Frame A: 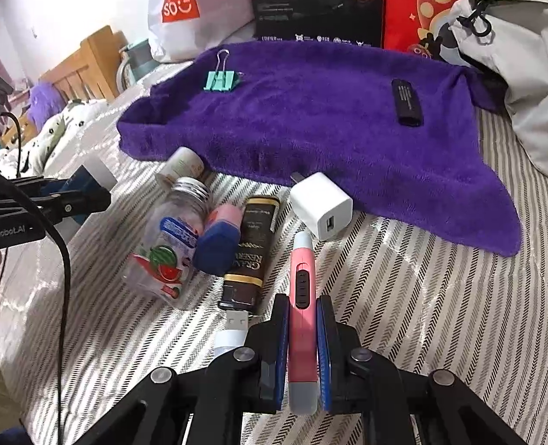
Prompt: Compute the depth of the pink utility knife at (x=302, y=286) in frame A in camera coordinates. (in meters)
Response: Approx. 0.113 meters

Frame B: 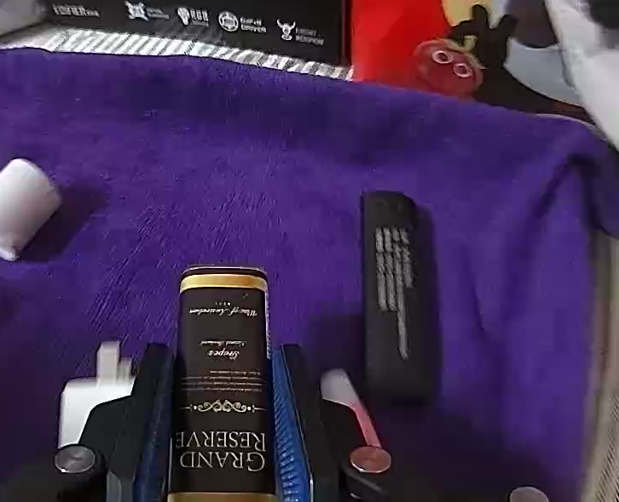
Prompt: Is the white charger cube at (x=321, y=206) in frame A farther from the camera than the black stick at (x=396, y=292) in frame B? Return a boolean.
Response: False

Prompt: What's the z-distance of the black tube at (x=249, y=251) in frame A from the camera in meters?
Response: Approx. 0.155 meters

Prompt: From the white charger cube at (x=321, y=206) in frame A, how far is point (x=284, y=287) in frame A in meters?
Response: Approx. 0.050 meters

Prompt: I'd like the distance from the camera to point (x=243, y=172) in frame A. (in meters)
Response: Approx. 0.197 meters

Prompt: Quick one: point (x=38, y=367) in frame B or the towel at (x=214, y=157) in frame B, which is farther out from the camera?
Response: The towel at (x=214, y=157) in frame B

